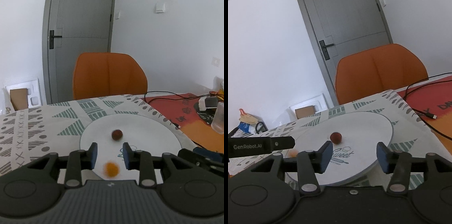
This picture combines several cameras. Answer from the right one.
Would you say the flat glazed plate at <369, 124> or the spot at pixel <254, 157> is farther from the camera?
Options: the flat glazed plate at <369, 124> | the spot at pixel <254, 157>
the spot at pixel <254, 157>
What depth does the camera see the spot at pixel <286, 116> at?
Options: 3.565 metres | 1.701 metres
1.701 metres
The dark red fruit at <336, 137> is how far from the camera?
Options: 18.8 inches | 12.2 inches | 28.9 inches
12.2 inches
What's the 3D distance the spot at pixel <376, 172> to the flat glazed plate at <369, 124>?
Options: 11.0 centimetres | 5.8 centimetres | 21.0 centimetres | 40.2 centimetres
11.0 centimetres
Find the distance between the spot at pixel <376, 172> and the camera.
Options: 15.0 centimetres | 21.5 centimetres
21.5 centimetres
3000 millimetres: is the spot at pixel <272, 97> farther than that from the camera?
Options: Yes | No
No
